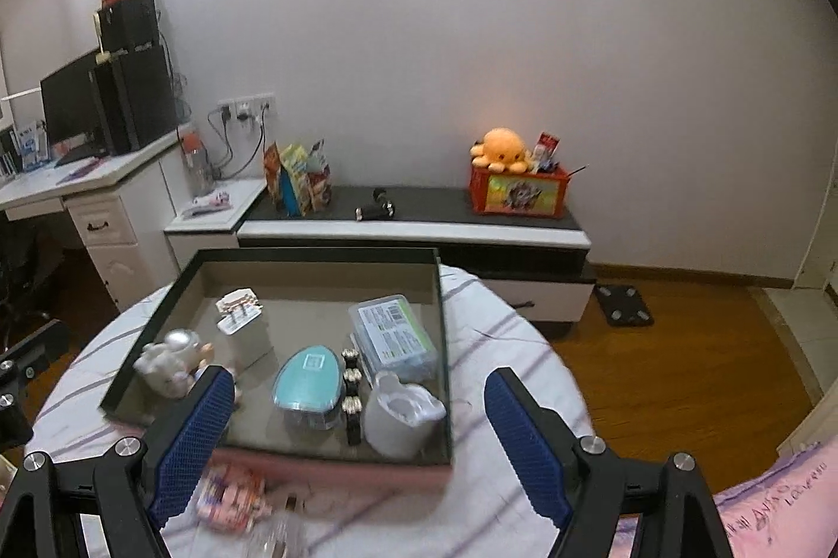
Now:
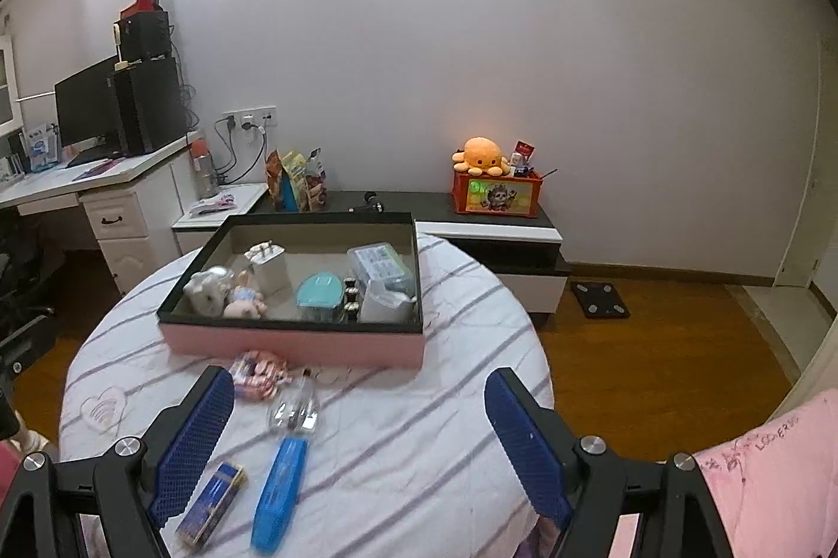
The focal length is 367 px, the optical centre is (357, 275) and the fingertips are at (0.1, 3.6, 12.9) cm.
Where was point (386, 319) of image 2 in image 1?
[401, 448]
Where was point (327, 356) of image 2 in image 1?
[319, 476]
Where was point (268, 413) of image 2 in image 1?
[244, 552]
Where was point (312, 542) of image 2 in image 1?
out of view
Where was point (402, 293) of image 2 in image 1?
[423, 388]
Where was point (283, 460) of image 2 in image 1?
out of view
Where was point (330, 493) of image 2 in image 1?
out of view
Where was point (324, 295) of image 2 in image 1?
[314, 390]
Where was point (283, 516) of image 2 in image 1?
out of view
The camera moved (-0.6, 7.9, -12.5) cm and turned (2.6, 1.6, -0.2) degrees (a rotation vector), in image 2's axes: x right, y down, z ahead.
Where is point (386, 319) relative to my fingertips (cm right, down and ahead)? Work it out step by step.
Match in image 1: (401, 448)
Lens distortion: small
Corrected for the turn = (401, 448) rotated by (-2.6, -1.6, 0.2) degrees = (391, 468)
Shift in y = 468 - 319 = 149 px
Pixels from centre = 468 - 275 = 193 px
Depth = (focal length × move down - pixels from centre × move ahead) / shift = (367 × 7.9 - 193 × (-12.5)) / 149 = (2899.3 - (-2412.5)) / 149 = 5311.8 / 149 = 35.6 cm
Right of the camera = (x - centre x) × depth / focal length = (386 - 357) × 35.6 / 367 = 2.8 cm
Down from the camera = (y - centre y) × depth / focal length = (319 - 275) × 35.6 / 367 = 4.3 cm
Offset = (right, down, depth) - fingertips = (2.8, 4.3, 35.6) - (0.1, 3.6, 12.9) = (2.7, 0.7, 22.7) cm
Would closing now pinch that exact spot? no
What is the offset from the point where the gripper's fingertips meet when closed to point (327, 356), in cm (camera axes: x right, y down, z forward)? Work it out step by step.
Match in image 1: (319, 476)
Lens distortion: too large to triangulate
Depth ≈ 34.8 cm
Right of the camera = (x - centre x) × depth / focal length = (327 - 357) × 34.8 / 367 = -2.8 cm
Down from the camera = (y - centre y) × depth / focal length = (356 - 275) × 34.8 / 367 = 7.7 cm
Offset = (right, down, depth) - fingertips = (-2.8, 7.7, 34.8) - (0.1, 3.6, 12.9) = (-2.9, 4.1, 21.9) cm
Would closing now pinch that exact spot? no
